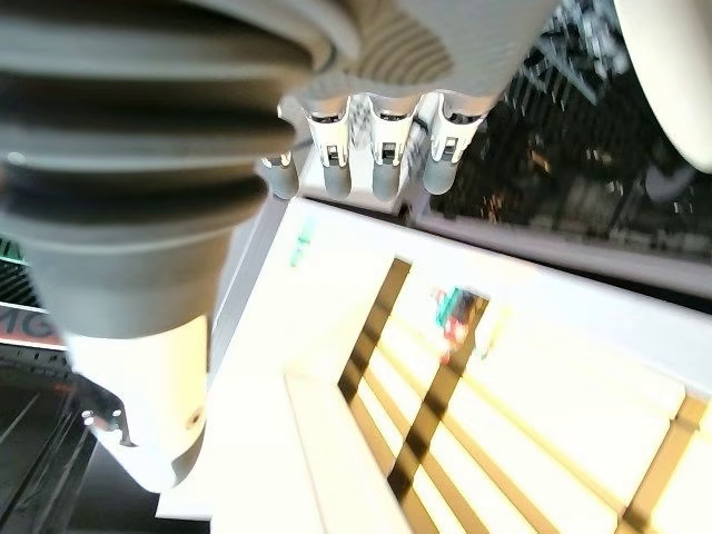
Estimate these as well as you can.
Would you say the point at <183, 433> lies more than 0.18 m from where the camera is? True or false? False
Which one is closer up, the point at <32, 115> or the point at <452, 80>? point at <32, 115>
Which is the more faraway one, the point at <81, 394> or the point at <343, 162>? point at <343, 162>
